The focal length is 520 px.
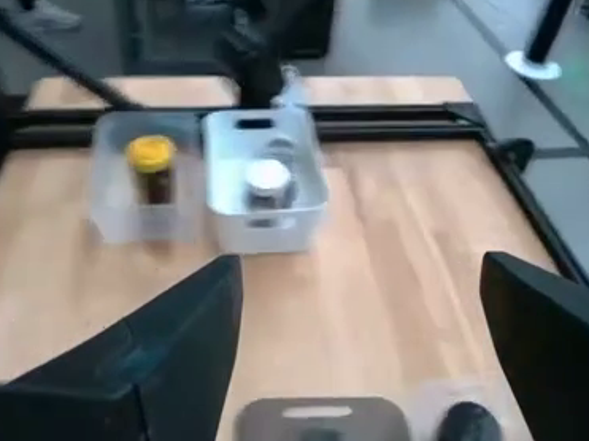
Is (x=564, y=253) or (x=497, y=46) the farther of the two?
(x=497, y=46)

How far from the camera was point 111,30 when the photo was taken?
257.7 cm

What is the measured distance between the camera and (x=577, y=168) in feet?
7.451

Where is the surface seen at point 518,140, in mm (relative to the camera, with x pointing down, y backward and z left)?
(-126, -794, -352)

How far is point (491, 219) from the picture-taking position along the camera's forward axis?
28.06 inches

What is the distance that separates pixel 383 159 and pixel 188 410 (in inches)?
28.93

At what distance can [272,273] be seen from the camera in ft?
2.020

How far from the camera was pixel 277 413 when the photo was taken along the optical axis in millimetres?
428

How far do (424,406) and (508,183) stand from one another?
0.396m

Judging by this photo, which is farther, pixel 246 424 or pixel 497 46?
pixel 497 46

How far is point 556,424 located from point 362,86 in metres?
0.898

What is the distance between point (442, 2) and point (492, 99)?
1.282 meters

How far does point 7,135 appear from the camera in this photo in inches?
27.90

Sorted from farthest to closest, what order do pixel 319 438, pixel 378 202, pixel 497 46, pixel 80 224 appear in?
pixel 497 46 → pixel 378 202 → pixel 80 224 → pixel 319 438

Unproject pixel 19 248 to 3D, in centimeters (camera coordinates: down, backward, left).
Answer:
(3.2, -61.1, 32.3)

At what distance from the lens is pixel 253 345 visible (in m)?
0.548

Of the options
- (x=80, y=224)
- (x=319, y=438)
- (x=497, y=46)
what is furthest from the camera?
(x=497, y=46)

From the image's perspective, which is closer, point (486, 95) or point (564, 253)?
point (564, 253)

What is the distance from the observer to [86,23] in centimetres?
261.0

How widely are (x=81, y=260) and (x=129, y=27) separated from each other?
5.802 ft

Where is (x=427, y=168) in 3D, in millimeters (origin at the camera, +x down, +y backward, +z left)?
(-79, -779, -204)

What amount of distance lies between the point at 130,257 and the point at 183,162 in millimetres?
179

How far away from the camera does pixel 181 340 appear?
0.072 meters
